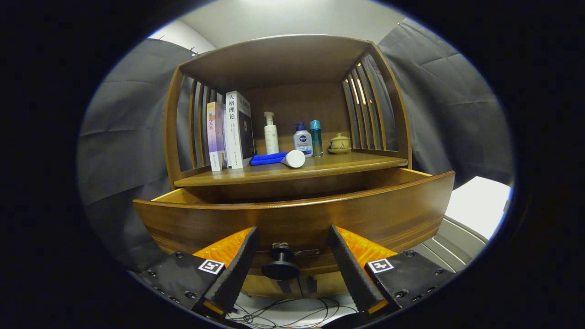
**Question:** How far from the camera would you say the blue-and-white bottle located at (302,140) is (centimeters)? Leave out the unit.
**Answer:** 48.3

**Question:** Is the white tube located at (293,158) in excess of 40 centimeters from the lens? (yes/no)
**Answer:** no

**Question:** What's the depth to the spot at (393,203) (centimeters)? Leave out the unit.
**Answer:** 14.0

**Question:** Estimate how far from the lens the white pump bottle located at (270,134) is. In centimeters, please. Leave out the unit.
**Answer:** 49.2

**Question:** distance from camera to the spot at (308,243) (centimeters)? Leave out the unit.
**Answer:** 14.4

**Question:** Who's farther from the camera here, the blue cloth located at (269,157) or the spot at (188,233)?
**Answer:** blue cloth located at (269,157)

